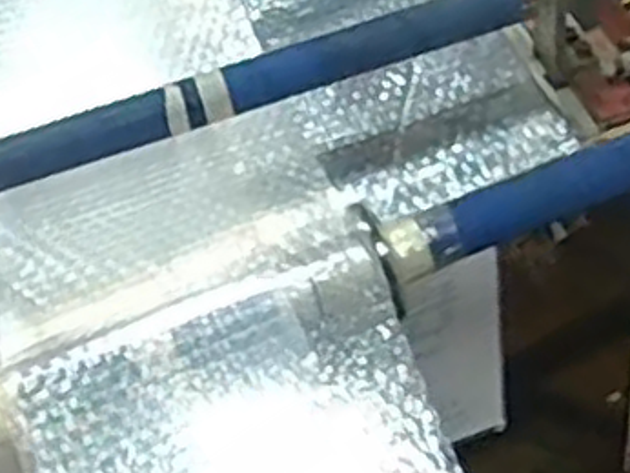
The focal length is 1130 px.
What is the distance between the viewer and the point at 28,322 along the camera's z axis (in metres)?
0.701

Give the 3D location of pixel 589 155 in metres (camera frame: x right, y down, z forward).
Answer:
(0.172, -0.051, 0.698)

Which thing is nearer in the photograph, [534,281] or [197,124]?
[197,124]

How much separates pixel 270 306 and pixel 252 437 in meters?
0.076

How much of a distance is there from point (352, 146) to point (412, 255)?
0.203 metres

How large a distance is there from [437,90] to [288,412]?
33.6 cm

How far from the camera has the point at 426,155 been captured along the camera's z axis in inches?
33.24

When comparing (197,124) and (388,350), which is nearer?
(388,350)

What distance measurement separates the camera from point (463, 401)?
3.316 feet

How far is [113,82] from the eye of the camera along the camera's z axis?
87.1 centimetres

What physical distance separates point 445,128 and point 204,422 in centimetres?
32.6

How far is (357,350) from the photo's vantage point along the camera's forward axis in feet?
2.123

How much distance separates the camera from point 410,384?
24.96 inches

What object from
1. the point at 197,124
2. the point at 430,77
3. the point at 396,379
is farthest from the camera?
the point at 430,77

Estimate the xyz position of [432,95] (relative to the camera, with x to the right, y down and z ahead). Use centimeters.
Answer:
(9.2, -11.0, 87.7)

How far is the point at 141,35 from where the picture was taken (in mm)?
891

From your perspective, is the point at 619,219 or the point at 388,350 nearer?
the point at 388,350

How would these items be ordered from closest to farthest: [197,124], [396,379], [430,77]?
[396,379]
[197,124]
[430,77]

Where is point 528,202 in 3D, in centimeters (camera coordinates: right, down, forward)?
(13.3, -2.1, 69.1)

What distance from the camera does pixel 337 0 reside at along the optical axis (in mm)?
977

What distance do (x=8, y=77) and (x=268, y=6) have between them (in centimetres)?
23.9

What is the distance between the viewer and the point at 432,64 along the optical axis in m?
0.892

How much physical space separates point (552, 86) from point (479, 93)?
0.066m
